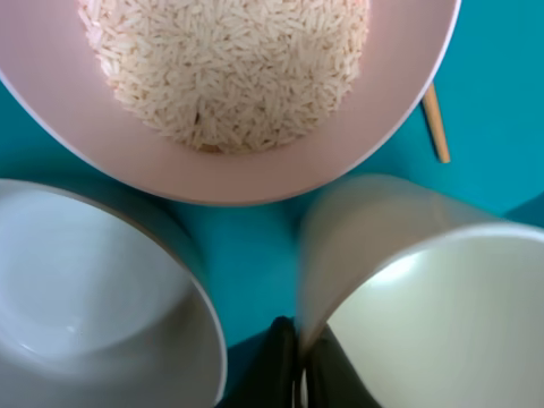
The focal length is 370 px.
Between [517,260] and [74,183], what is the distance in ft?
0.49

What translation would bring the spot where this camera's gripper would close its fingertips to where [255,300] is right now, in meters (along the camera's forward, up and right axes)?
(0.074, -0.010, -0.014)

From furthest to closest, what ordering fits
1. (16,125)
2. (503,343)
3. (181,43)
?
(16,125) → (181,43) → (503,343)

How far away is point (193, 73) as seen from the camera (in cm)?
12.2

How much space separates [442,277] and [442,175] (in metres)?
0.05

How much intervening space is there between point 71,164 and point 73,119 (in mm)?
52

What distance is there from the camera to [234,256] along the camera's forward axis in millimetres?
162

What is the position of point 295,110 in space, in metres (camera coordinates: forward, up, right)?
(0.126, 0.032, 0.008)

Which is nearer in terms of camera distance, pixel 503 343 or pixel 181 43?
pixel 503 343

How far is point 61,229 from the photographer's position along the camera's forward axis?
0.15 metres

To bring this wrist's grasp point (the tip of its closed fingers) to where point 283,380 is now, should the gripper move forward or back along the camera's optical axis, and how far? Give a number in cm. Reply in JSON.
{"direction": "back", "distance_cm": 3.1}

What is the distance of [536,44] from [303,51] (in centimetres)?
9.9

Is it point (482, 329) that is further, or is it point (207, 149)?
point (207, 149)

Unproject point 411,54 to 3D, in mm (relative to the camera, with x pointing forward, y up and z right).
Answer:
(103, 43, 41)

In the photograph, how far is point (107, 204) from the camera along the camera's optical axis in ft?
0.35

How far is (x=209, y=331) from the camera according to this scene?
135 millimetres

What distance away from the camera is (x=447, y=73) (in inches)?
5.56

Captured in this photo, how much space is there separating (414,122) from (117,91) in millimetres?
111

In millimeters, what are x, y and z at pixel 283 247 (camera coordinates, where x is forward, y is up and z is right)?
(162, -19, 5)

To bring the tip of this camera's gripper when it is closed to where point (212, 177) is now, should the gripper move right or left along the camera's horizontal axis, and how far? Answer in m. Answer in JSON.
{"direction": "left", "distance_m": 0.025}

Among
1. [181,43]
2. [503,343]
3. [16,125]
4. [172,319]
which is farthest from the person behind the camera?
[172,319]

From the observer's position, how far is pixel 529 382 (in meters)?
0.09

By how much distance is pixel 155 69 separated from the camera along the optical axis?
0.12 metres

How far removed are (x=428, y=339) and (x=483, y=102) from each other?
0.10 meters

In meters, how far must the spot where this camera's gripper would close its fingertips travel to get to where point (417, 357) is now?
0.05

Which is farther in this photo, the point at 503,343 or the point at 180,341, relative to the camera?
the point at 180,341

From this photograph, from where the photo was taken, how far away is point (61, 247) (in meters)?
0.15
